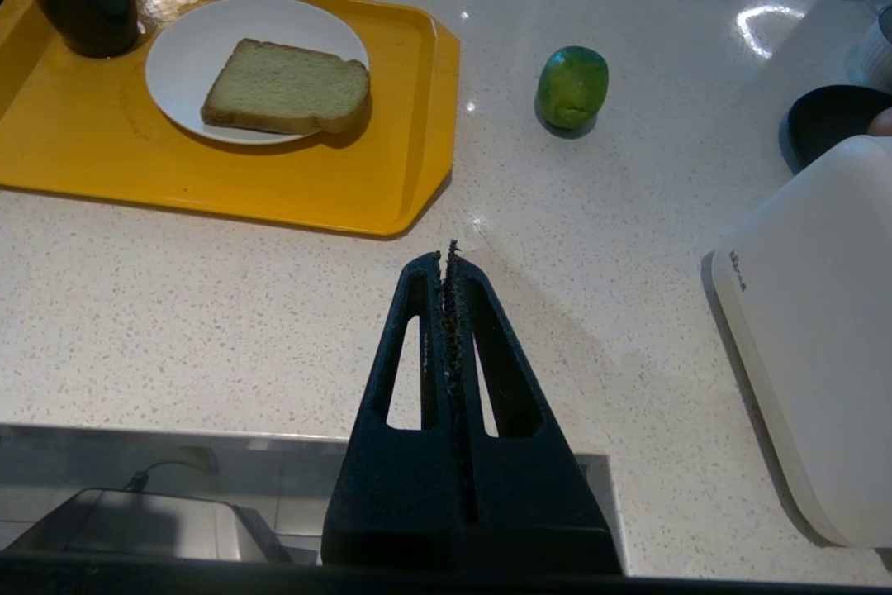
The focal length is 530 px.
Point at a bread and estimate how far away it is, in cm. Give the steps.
Pixel: (290, 89)
Edges: (216, 80), (367, 97)
Apparent size = sqrt((367 - 216)^2 + (97 - 80)^2) = 152 px
Actual size: about 13.6 cm
Depth = focal length * actual size / apparent size = 530 * 13.6 / 152 = 47.4 cm
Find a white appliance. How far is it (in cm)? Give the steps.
Pixel: (814, 261)
Edges: (813, 162), (813, 528)
Apparent size = 528 - 162 = 366 px
Actual size: about 23.3 cm
Depth = focal length * actual size / apparent size = 530 * 23.3 / 366 = 33.7 cm
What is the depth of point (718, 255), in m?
0.418
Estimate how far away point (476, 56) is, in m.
0.558
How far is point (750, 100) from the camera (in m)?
0.565
